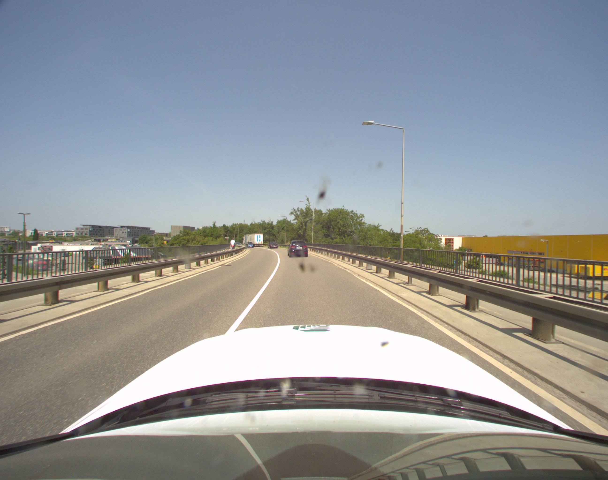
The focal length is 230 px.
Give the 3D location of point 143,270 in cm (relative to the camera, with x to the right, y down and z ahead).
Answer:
(-572, 110, 791)

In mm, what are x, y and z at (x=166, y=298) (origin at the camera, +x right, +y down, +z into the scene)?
(-3863, 1623, 6214)

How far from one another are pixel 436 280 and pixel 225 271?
9.71m

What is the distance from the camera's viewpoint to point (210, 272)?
37.7 ft

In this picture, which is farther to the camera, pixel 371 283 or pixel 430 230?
pixel 430 230

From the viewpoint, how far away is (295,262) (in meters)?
16.4

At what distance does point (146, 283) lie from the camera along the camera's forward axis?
26.2ft

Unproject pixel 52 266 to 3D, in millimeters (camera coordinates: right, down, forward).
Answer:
(-8726, 950, 7754)

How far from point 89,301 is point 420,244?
48585mm

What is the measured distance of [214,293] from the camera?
22.0 feet

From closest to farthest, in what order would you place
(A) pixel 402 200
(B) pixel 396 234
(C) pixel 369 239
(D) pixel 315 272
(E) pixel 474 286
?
1. (E) pixel 474 286
2. (D) pixel 315 272
3. (A) pixel 402 200
4. (C) pixel 369 239
5. (B) pixel 396 234

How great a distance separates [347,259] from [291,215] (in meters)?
38.1

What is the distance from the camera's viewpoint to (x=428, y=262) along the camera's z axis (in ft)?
35.4

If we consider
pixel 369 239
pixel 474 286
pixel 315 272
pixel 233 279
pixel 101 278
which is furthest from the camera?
pixel 369 239

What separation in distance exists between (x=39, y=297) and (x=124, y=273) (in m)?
1.75

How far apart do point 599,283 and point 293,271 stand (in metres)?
9.55

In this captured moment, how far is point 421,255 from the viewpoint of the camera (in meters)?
11.4

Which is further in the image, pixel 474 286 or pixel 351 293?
pixel 351 293

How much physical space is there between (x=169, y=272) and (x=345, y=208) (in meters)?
37.7

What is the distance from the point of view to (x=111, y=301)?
5.83 m

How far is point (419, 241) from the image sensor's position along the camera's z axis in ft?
170

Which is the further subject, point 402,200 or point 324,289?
point 402,200

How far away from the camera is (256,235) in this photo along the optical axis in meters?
67.0
